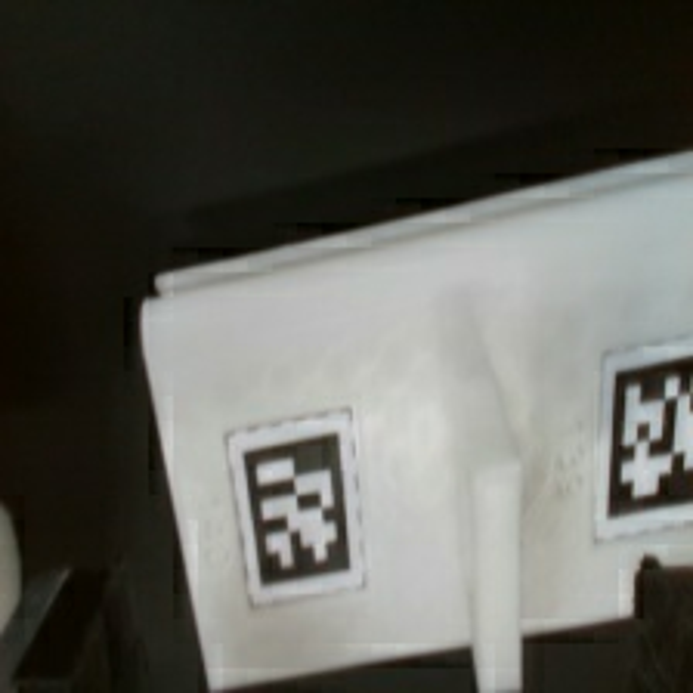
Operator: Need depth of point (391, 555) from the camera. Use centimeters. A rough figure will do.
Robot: 11
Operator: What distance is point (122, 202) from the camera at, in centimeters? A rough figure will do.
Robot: 10
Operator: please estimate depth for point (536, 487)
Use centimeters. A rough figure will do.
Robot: 10
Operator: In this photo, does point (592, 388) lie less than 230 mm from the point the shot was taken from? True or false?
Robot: True.
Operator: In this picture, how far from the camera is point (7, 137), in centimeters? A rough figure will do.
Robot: 10
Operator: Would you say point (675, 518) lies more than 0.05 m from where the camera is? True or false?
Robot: True.
